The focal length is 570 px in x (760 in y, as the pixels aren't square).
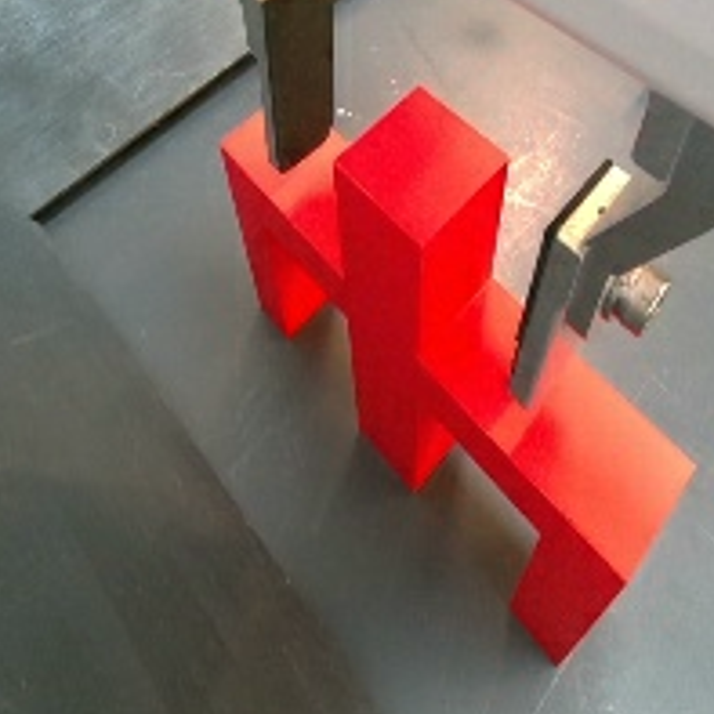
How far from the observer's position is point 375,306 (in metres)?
0.15

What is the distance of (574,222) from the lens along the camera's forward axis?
11.0 cm

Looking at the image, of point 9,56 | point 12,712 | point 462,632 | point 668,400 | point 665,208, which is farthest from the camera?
point 9,56

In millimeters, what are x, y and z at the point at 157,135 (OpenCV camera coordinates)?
(-103, -86, 295)

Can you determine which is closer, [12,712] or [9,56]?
[12,712]

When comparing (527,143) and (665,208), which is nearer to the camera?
(665,208)

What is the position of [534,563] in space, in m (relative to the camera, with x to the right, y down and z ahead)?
(0.049, 0.043, 0.154)

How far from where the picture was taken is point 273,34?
0.495 feet

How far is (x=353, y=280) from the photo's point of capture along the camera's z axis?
0.16 m

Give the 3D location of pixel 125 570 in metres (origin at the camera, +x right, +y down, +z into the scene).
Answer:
(-0.061, 0.042, 0.151)

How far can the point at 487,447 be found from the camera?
0.14 m

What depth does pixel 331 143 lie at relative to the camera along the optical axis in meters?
0.18

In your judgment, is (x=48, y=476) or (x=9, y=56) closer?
(x=48, y=476)

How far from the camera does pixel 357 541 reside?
19.8 centimetres

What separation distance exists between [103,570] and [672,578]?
176 mm

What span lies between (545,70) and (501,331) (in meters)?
0.20

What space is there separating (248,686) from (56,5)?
0.818 feet

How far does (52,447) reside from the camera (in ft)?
0.55

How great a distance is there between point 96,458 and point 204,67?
0.605 feet

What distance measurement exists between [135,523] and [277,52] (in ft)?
0.35

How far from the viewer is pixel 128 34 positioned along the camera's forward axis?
0.28 meters

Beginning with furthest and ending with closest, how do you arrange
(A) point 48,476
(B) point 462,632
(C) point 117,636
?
(B) point 462,632 > (A) point 48,476 > (C) point 117,636

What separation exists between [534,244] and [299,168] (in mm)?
119
